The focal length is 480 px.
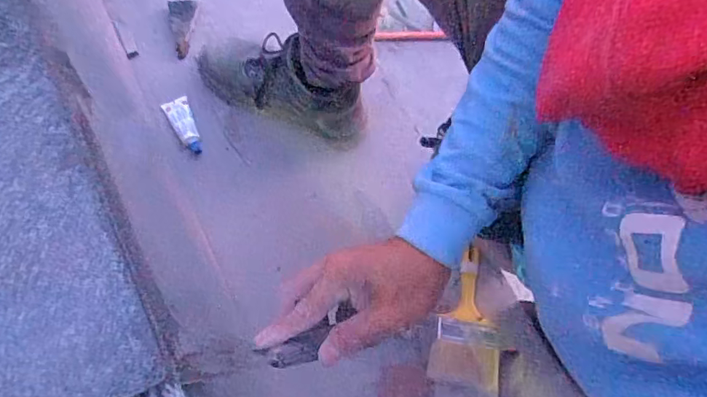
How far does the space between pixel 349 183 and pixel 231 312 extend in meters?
0.31

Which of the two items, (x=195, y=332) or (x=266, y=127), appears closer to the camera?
(x=195, y=332)

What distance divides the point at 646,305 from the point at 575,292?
0.214 feet

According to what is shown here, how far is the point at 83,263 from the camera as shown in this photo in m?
0.31

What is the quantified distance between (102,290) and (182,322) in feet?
1.39

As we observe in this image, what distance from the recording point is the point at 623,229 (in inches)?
10.12

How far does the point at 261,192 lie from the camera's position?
0.83 metres

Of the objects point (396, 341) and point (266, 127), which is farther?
point (266, 127)

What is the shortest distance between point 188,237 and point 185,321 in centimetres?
13.5

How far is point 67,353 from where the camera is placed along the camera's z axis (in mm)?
293

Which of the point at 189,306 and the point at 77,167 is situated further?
the point at 189,306

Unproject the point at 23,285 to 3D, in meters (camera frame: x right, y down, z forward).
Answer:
(-0.222, 0.059, 0.299)

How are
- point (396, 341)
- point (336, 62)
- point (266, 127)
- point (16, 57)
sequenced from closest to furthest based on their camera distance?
point (16, 57)
point (336, 62)
point (396, 341)
point (266, 127)

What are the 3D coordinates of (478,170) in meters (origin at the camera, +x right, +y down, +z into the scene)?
(0.092, -0.021, 0.370)

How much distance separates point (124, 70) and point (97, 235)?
0.62 meters

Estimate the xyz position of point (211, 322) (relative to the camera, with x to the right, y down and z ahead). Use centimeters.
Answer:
(-22.2, 19.3, 71.9)

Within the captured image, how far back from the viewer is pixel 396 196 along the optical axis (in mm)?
879

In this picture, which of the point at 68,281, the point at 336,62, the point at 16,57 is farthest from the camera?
the point at 336,62

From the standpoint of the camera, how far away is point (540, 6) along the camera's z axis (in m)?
0.34

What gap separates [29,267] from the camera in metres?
0.30

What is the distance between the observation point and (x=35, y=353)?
291 mm

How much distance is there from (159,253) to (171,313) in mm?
98

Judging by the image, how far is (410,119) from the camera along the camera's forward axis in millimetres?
881
